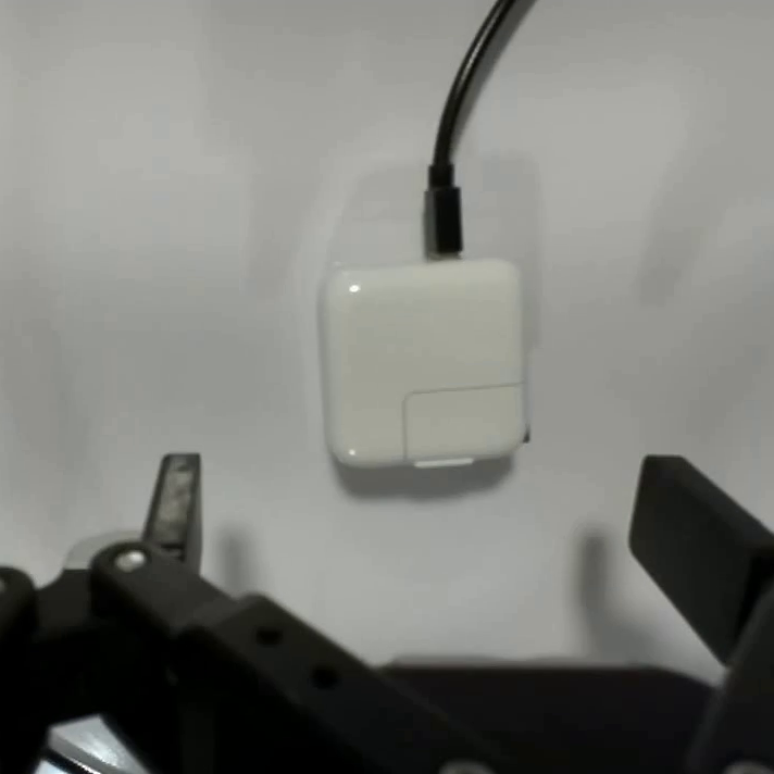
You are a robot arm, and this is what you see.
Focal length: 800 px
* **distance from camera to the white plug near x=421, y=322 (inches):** 7
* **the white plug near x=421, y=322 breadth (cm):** 5
